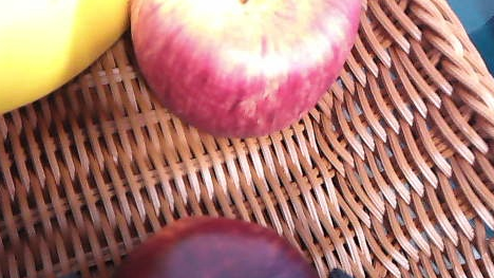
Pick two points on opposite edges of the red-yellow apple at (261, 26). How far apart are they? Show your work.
Physical size ≈ 6.4 cm
Opposite edges: (131, 26), (358, 26)
Size in pixels = 358 − 131 = 227 px
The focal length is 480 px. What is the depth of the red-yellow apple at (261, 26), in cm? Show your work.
Distance = focal length × physical size ÷ size in pixels = 480 × 6.4 ÷ 227 = 13.5 cm
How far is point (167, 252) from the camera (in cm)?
11.0
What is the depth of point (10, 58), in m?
0.13
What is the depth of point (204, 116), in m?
0.14
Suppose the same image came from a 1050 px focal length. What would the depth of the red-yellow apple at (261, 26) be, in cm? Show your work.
Distance = focal length × physical size ÷ size in pixels = 1050 × 6.4 ÷ 227 = 29.6 cm
